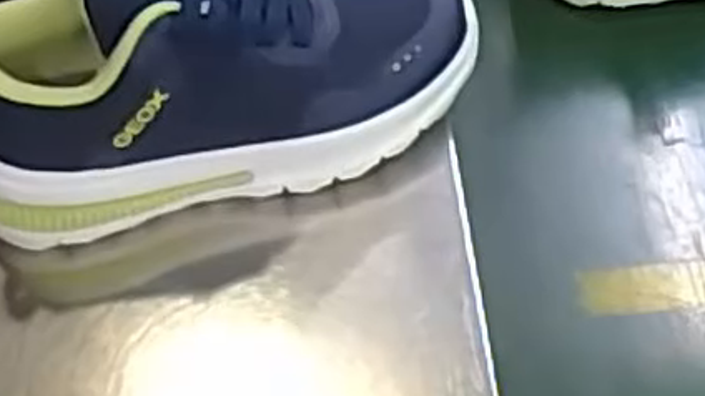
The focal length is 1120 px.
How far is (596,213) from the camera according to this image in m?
0.48

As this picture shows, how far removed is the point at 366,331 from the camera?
41.4 centimetres

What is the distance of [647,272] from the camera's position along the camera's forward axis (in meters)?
0.46

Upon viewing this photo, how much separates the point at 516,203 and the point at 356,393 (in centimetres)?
13.7

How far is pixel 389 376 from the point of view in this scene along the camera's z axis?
0.40 metres

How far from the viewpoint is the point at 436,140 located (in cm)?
45.8

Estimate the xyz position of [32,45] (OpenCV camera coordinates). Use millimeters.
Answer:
(-122, -58, 431)

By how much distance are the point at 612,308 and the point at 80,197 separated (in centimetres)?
21.4

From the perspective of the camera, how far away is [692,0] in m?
0.54

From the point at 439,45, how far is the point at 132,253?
15.0 cm

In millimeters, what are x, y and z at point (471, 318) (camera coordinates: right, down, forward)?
(44, 44, 411)

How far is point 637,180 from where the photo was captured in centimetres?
48.6

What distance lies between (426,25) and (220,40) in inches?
3.50

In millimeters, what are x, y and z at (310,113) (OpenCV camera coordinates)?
(-16, -32, 431)

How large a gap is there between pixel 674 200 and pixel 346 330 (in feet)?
0.52

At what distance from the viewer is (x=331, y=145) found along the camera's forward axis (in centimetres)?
43.7

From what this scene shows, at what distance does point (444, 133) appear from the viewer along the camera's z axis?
1.503 feet
